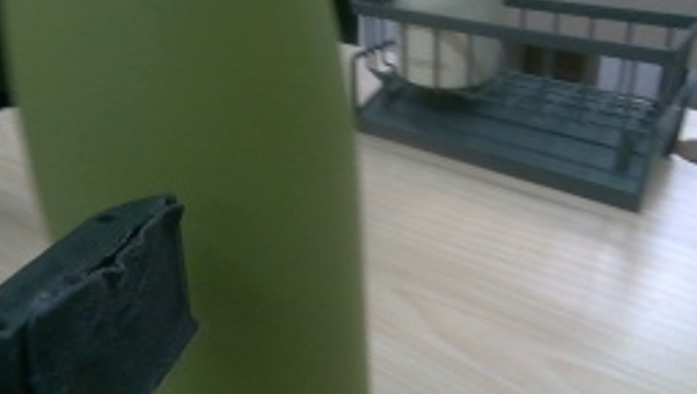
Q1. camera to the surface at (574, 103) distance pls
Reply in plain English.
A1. Seen from the camera, the surface at (574, 103) lies at a depth of 420 mm.

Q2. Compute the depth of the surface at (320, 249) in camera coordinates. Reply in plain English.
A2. The distance between the lens and the surface at (320, 249) is 131 mm.

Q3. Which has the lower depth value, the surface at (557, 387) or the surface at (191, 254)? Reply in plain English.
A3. Out of the surface at (557, 387) and the surface at (191, 254), closest to the camera is the surface at (191, 254).

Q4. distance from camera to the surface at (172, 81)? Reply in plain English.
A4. The distance from the camera to the surface at (172, 81) is 106 mm.

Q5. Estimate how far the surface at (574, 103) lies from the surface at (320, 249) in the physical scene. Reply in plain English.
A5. Measured point to point, the surface at (320, 249) and the surface at (574, 103) are 344 mm apart.

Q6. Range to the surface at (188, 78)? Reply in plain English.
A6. The camera's distance to the surface at (188, 78) comes out to 106 mm.

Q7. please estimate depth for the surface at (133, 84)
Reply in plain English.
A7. The depth of the surface at (133, 84) is 106 mm.

